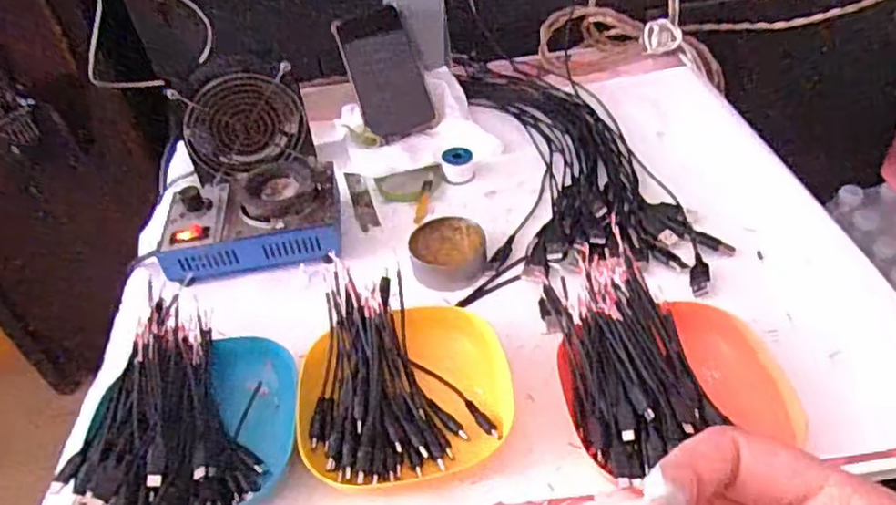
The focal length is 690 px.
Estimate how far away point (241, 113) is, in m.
0.652
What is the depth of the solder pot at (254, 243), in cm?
60.3
